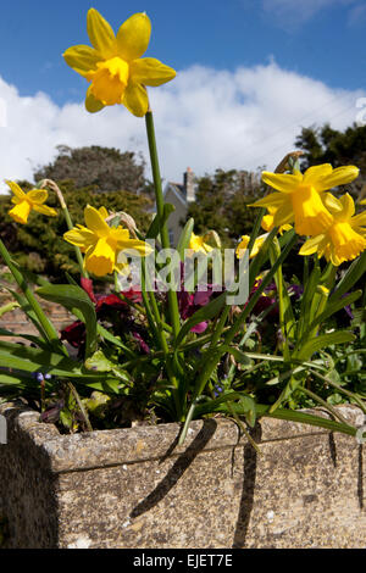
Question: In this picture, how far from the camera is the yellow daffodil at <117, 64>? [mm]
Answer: Looks like 313 mm.

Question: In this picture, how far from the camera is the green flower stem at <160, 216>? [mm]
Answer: Looks like 359 mm.

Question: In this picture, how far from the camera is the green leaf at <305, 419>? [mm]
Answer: Looks like 373 mm.

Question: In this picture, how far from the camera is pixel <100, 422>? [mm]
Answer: Looks like 401 mm.

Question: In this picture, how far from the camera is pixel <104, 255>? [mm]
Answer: Looks like 346 mm.

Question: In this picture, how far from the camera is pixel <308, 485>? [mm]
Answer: Looks like 393 mm.

